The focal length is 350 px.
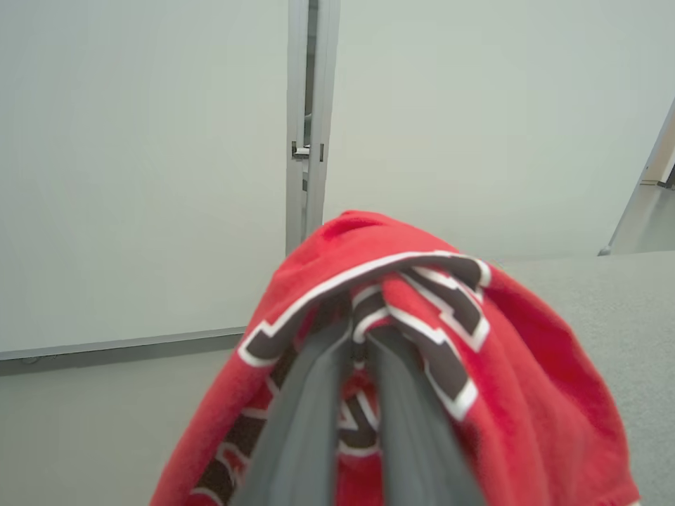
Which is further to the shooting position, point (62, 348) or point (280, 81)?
point (62, 348)

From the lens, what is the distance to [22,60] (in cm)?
49.5

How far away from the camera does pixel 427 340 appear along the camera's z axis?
2.85 inches

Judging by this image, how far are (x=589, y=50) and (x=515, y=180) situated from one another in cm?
30.8

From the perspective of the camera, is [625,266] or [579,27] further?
[579,27]

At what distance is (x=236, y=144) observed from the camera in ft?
2.083

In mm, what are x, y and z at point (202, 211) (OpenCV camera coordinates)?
(-260, -79, 672)

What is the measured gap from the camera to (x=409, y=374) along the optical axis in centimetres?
6.8

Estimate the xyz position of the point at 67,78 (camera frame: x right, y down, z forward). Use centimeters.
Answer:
(-41.3, -26.7, 52.1)

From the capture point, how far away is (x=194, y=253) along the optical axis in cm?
70.3

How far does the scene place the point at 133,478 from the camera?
0.552 metres

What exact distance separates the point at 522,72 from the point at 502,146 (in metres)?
0.154

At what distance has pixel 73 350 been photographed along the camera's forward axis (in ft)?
2.477

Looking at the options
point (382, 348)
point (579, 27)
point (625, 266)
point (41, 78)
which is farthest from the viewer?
point (579, 27)

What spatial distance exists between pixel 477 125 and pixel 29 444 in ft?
3.407

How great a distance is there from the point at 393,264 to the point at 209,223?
2.168 ft

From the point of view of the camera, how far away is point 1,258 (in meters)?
0.608

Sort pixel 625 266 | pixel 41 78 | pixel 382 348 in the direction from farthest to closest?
pixel 625 266
pixel 41 78
pixel 382 348

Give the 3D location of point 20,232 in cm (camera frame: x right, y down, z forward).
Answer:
(-55.4, -3.5, 59.9)

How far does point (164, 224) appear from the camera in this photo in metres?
0.662

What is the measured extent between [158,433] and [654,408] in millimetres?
721

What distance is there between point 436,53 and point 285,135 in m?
0.328
